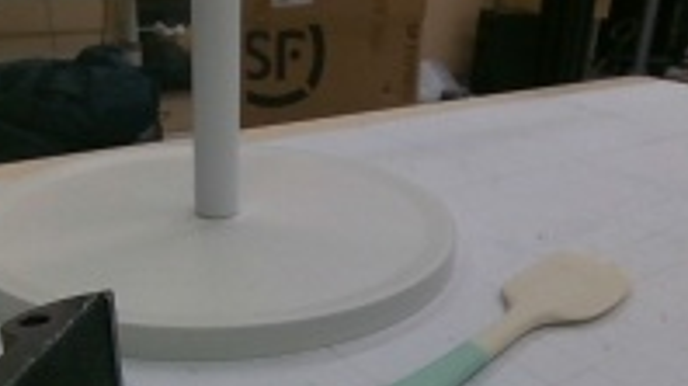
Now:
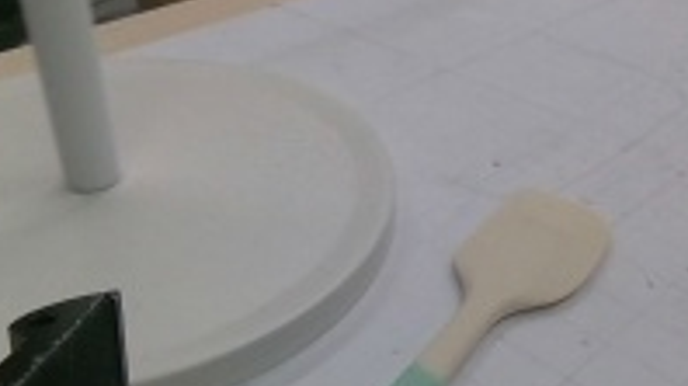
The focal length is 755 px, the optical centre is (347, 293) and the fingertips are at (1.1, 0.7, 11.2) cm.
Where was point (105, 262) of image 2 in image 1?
[224, 259]
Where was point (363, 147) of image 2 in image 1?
[431, 210]
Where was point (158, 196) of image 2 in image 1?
[267, 225]
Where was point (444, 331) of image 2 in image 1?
[491, 326]
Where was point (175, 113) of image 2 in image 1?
[280, 179]
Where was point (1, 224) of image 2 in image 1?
[144, 232]
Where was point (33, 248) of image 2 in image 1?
[168, 248]
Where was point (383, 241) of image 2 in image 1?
[446, 268]
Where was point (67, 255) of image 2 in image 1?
[194, 253]
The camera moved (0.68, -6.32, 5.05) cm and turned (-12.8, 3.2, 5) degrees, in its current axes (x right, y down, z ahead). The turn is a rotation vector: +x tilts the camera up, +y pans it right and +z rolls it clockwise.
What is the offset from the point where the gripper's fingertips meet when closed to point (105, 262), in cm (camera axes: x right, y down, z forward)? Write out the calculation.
Same point in image 1: (224, 259)
Lens distortion: small
Corrected for the turn = (224, 259) rotated by (12.8, -3.2, -5) degrees = (165, 98)
Parallax in y = 98 - 262 = -164 px
Pixels from centre = 98 - 293 = -195 px
Depth = (focal length · move down - pixels from centre · move ahead) / parallax = (755 · (-6.32) - (-195) · 5.05) / (-164) = (-4771.6 - (-984.75)) / (-164) = -3786.85 / (-164) = 23.1 cm
Right of the camera = (x - centre x) · depth / focal length = (105 - 347) · 23.1 / 755 = -7.4 cm
Down from the camera = (y - centre y) · depth / focal length = (262 - 293) · 23.1 / 755 = -0.9 cm
From the fingertips = (right, down, depth) - fingertips = (-7.4, -0.9, 23.1) - (1.1, 0.7, 11.2) = (-8.5, -1.6, 11.9) cm
If I closed now, would that point be between the fingertips? no
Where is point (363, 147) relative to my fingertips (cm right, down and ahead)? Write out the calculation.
Same point in image 1: (431, 210)
Lens distortion: small
Corrected for the turn = (431, 210) rotated by (12.8, -3.2, -5) degrees = (376, 27)
Parallax in y = 27 - 147 = -120 px
Pixels from centre = 27 - 293 = -266 px
Depth = (focal length · move down - pixels from centre · move ahead) / parallax = (755 · (-6.32) - (-266) · 5.05) / (-120) = (-4771.6 - (-1343.3)) / (-120) = -3428.3 / (-120) = 28.6 cm
Right of the camera = (x - centre x) · depth / focal length = (363 - 347) · 28.6 / 755 = 0.6 cm
Down from the camera = (y - centre y) · depth / focal length = (147 - 293) · 28.6 / 755 = -5.5 cm
From the fingertips = (right, down, depth) - fingertips = (0.6, -5.5, 28.6) - (1.1, 0.7, 11.2) = (-0.5, -6.2, 17.4) cm
If I closed now, would that point be between the fingertips? no
